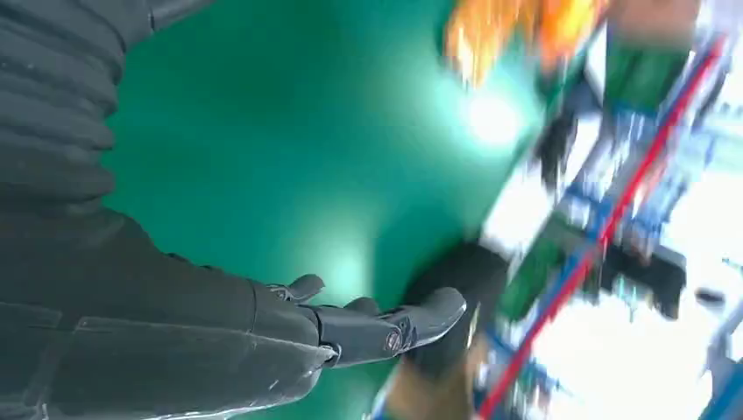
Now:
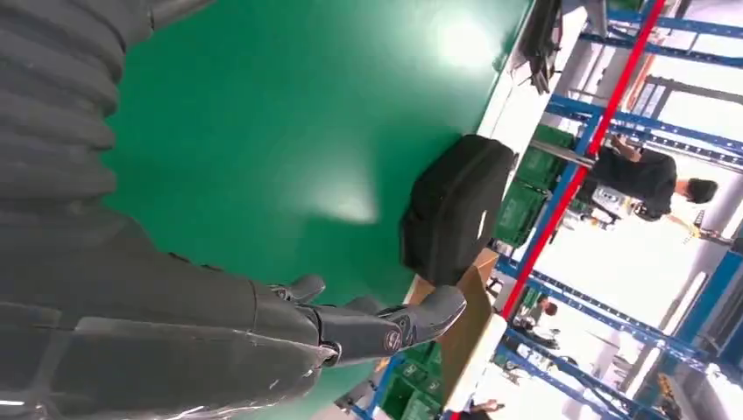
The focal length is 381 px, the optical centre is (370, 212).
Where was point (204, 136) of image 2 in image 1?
[210, 238]
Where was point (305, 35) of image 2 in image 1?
[320, 152]
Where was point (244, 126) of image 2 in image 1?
[249, 227]
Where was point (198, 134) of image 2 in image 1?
[204, 236]
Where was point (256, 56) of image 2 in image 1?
[271, 170]
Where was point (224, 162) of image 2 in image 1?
[224, 258]
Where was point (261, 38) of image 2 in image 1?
[278, 156]
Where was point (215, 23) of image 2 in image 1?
[238, 146]
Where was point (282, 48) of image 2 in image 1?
[297, 163]
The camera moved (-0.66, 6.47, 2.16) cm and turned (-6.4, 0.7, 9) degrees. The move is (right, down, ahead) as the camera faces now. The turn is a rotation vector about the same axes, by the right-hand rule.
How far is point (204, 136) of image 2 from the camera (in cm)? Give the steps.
Match in image 1: (210, 238)
Lens distortion: small
Corrected for the turn = (210, 238) rotated by (6.4, -0.7, -9) degrees = (208, 221)
Shift in y = 221 - 136 = 85 px
Pixels from centre = 221 - 212 = 9 px
Depth = (focal length * move down - pixels from centre * move ahead) / shift = (381 * 6.47 - 9 * 2.16) / 85 = (2465.07 - 19.44) / 85 = 2445.63 / 85 = 28.8 cm
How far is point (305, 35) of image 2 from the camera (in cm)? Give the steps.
Match in image 1: (320, 152)
Lens distortion: small
Corrected for the turn = (320, 152) rotated by (6.4, -0.7, -9) degrees = (302, 117)
Shift in y = 117 - 35 = 82 px
Pixels from centre = 117 - 212 = -95 px
Depth = (focal length * move down - pixels from centre * move ahead) / shift = (381 * 6.47 - (-95) * 2.16) / 82 = (2465.07 - (-205.2)) / 82 = 2670.27 / 82 = 32.6 cm
